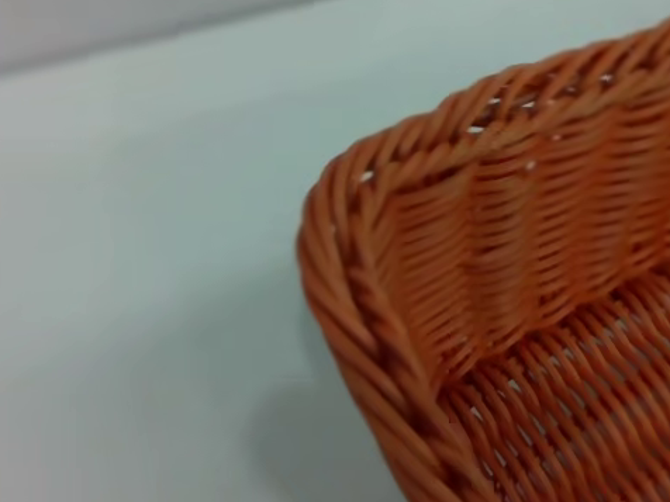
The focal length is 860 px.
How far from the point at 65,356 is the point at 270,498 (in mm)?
104

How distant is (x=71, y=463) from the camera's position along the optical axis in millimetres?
319

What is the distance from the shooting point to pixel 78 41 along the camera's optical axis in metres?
0.430

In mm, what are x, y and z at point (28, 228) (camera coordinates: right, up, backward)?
(-133, 10, -379)

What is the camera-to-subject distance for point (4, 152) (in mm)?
403

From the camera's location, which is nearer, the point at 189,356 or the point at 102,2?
the point at 189,356

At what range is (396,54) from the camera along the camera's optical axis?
407 mm

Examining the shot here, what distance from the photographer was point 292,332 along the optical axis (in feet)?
1.108

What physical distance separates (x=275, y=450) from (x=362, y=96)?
17.0 cm

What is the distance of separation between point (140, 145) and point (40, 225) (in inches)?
2.25

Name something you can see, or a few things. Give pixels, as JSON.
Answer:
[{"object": "orange basket", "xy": [583, 350]}]

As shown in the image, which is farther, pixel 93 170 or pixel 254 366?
pixel 93 170

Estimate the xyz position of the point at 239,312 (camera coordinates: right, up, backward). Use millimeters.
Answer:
(-38, -25, -345)

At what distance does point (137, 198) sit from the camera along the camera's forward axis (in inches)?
14.99

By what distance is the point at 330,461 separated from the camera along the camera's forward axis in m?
0.308

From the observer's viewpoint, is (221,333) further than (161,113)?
No

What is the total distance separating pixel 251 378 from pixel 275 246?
6.0cm

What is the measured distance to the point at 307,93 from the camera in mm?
400
